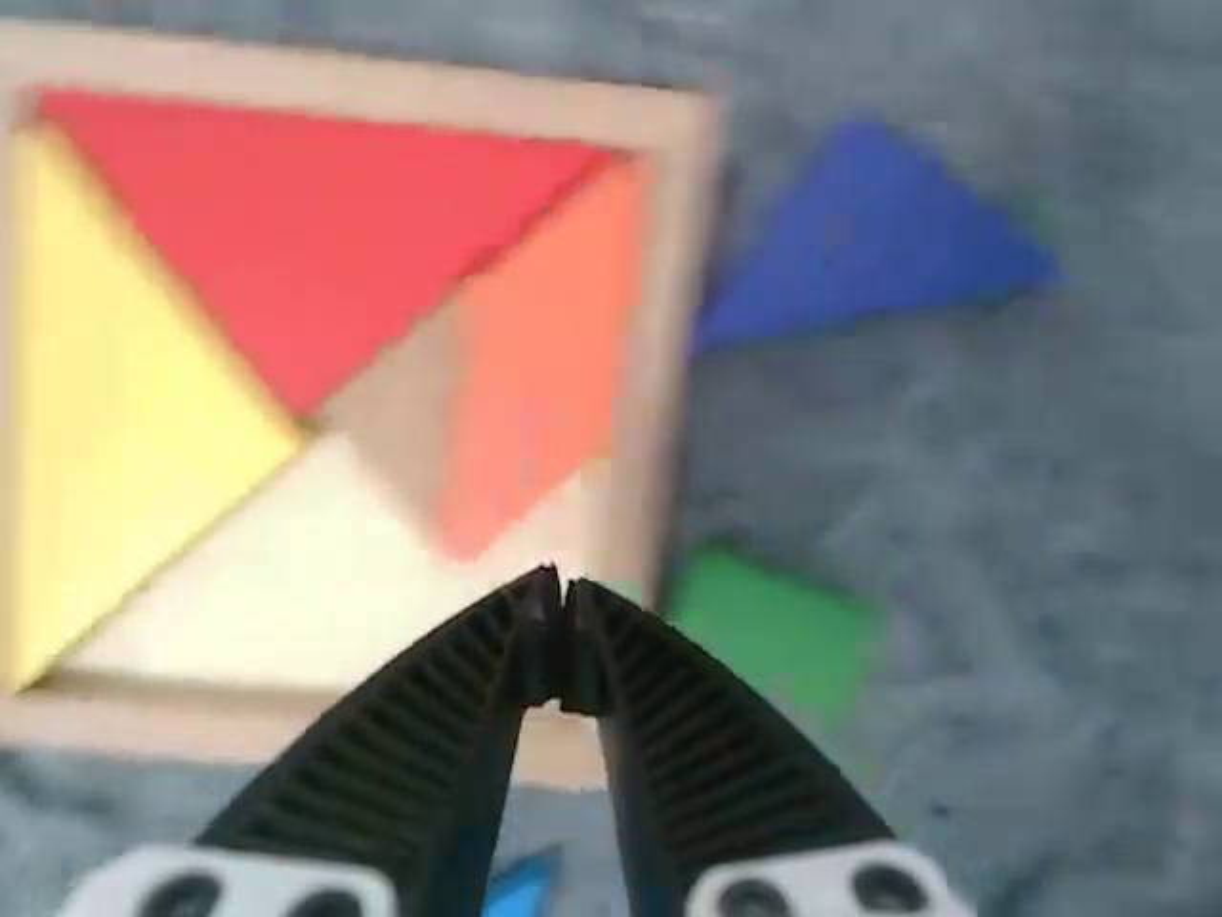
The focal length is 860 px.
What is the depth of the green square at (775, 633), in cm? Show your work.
Real size ≈ 4.1 cm
Endpoints: (674, 583), (862, 677)
Size in pixels = sqrt((862 - 674)^2 + (677 - 583)^2) = 210 px
Depth = focal length * real size / size in pixels = 860 * 4.1 / 210 = 16.8 cm
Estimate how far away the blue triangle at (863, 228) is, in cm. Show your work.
Real size ≈ 3.3 cm
Endpoints: (846, 123), (877, 311)
Size in pixels = sqrt((877 - 846)^2 + (311 - 123)^2) = 191 px
Depth = focal length * real size / size in pixels = 860 * 3.3 / 191 = 14.9 cm
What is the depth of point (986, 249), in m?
0.15
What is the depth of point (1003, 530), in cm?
16.2
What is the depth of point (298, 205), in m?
0.15
